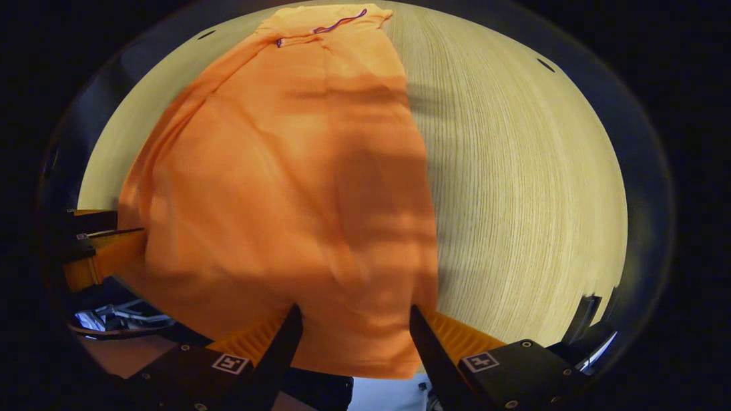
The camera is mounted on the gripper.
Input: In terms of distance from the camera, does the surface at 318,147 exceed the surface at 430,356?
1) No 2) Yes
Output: 2)
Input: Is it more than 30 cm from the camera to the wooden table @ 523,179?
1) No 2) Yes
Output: 1)
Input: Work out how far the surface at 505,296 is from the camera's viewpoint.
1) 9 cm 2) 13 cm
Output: 2)
